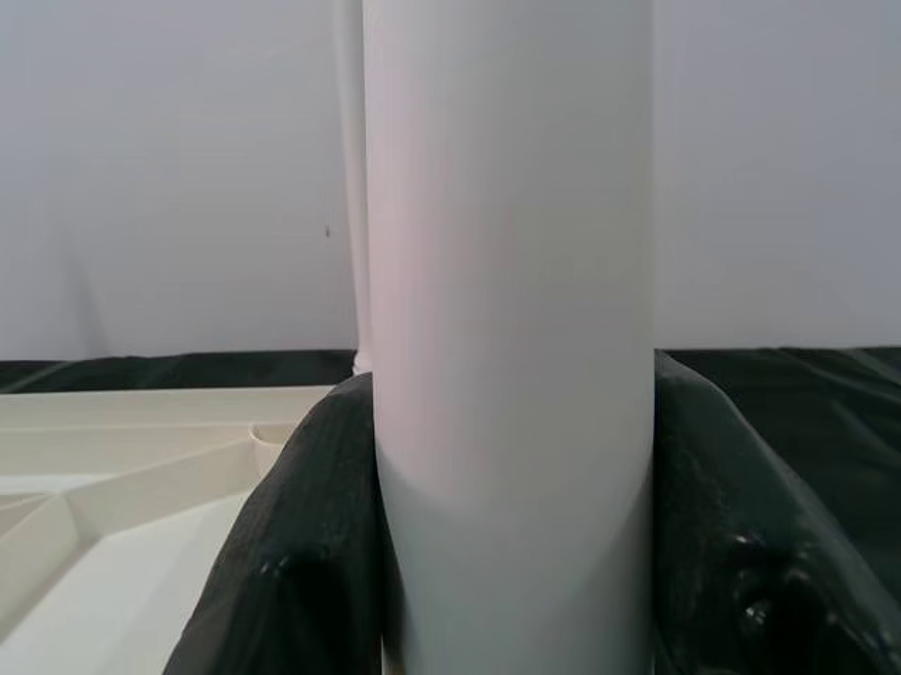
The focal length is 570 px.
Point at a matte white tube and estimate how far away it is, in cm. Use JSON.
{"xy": [508, 106], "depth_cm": 5.7}
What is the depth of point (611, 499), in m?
0.063
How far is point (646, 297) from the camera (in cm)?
6.5
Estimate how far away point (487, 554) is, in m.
0.061
